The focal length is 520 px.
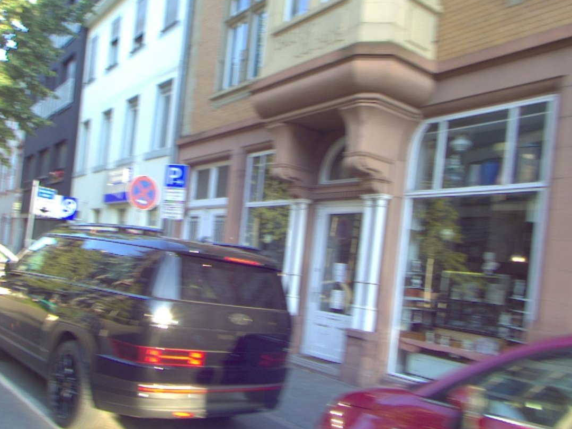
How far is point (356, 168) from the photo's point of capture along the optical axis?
7805 millimetres

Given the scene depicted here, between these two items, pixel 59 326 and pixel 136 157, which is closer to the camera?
pixel 59 326

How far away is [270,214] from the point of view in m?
12.2

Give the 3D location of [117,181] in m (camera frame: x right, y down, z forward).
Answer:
(-5.27, -1.02, 15.96)

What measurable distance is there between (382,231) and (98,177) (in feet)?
41.7

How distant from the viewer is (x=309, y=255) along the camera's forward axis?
9268mm

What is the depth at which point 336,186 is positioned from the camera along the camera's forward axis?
8.88m

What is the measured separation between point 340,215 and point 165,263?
567cm

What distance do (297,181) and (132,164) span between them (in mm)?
8202

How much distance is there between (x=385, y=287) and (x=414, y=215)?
115 centimetres

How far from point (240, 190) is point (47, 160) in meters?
14.9

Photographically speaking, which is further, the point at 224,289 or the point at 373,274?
the point at 373,274

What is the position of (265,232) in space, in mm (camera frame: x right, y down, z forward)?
(-468, 375, 11574)

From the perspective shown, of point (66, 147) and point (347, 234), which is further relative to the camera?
point (66, 147)

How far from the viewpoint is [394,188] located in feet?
26.7

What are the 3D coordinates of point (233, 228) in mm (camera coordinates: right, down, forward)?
(-1145, 273, 11273)

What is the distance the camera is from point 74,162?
788 inches

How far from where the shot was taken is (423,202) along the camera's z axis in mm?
8508

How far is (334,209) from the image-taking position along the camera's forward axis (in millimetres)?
9134

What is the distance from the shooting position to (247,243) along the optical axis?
37.4 feet

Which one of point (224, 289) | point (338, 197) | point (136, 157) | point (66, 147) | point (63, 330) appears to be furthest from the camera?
point (66, 147)

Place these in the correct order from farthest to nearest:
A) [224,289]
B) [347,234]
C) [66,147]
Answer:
[66,147]
[347,234]
[224,289]

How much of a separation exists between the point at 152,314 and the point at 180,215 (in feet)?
19.1
